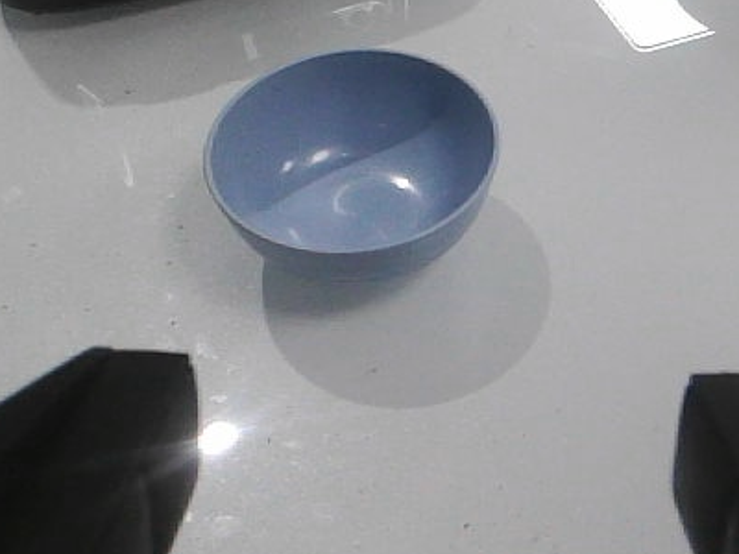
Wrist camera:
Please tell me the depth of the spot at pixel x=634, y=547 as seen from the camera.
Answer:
The camera is 34.5 centimeters from the spot at pixel x=634, y=547.
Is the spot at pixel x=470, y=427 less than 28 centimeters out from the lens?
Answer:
no
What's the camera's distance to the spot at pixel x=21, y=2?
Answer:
56.6 centimeters or so.
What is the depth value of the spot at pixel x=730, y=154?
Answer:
Estimated at 46.0 centimeters.
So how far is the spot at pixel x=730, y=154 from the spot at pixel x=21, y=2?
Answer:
That's roughly 42.7 centimeters.
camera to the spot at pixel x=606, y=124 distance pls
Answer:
Roughly 48.3 centimeters from the viewpoint.
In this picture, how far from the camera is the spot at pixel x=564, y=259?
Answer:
Close to 43.0 centimeters.
